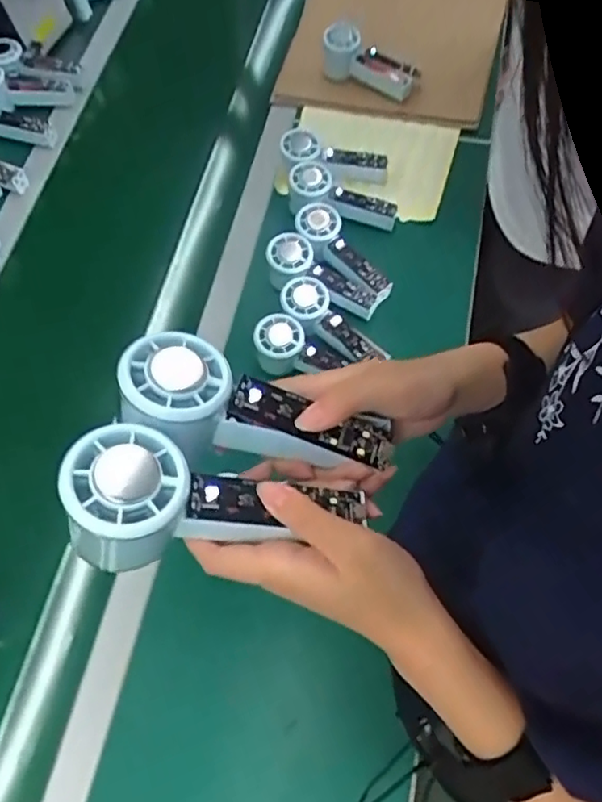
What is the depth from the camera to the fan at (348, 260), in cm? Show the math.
Edge pixels: (303, 205), (384, 300)
True size across the view: about 16.2 cm
Size in pixels = sqrt((384 - 303)^2 + (300 - 205)^2) = 125 px
Focal length: about 610 px
Distance = focal length * true size / size in pixels = 610 * 16.2 / 125 = 79.1 cm
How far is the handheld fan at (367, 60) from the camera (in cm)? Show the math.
Edge pixels: (322, 38), (408, 97)
True size across the view: about 16.6 cm
Size in pixels = sqrt((408 - 322)^2 + (97 - 38)^2) = 104 px
Distance = focal length * true size / size in pixels = 610 * 16.6 / 104 = 97.4 cm
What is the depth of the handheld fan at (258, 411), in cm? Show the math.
Edge pixels: (122, 353), (382, 468)
True size across the view: about 15.6 cm
Size in pixels = sqrt((382 - 122)^2 + (468 - 353)^2) = 284 px
Distance = focal length * true size / size in pixels = 610 * 15.6 / 284 = 33.5 cm
